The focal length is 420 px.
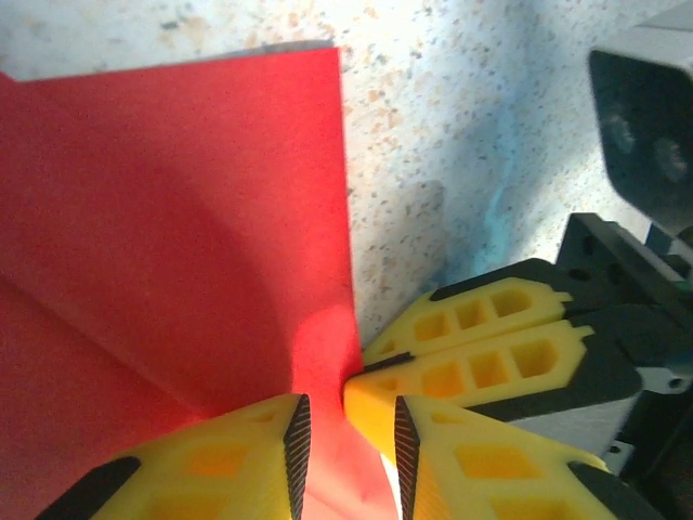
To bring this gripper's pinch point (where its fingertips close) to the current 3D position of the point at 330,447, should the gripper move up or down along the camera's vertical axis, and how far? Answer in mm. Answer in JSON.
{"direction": "down", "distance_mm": 21}

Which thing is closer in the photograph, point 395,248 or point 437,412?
point 437,412

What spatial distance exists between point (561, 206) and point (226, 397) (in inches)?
7.83

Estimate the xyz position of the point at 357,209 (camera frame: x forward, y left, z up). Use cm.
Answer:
(10.7, -0.3, 1.3)

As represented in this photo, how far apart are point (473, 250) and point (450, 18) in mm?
82

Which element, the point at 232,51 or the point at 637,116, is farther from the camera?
the point at 637,116

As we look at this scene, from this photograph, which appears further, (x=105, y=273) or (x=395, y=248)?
(x=395, y=248)

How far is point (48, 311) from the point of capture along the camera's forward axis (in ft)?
0.205

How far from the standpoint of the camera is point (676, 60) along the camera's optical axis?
0.250ft

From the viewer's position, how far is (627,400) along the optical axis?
8.7 centimetres

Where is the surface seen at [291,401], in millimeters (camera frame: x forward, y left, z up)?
(83, 11, -28)

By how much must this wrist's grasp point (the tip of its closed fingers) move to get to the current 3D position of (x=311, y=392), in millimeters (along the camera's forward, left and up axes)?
(18, 11, -1)

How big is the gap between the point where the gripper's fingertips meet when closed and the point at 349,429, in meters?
0.039

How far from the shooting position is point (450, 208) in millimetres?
139

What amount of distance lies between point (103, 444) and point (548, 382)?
93mm

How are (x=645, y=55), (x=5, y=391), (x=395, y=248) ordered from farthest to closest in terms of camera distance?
1. (x=395, y=248)
2. (x=645, y=55)
3. (x=5, y=391)

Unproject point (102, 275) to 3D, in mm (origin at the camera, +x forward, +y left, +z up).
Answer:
(66, 38, -3)

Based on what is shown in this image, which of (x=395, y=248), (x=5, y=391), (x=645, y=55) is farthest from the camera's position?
(x=395, y=248)

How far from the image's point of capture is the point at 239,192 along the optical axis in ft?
0.259

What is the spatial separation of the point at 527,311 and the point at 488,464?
0.056 m

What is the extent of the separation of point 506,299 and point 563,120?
108 mm

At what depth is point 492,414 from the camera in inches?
3.73

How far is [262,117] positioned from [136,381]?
5.4 centimetres

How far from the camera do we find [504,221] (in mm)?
173

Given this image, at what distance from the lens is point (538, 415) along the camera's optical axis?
0.091m

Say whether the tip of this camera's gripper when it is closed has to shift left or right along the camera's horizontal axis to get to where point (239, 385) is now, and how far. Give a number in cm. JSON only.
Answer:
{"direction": "left", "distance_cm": 2.5}

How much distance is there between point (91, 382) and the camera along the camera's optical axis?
0.071 meters
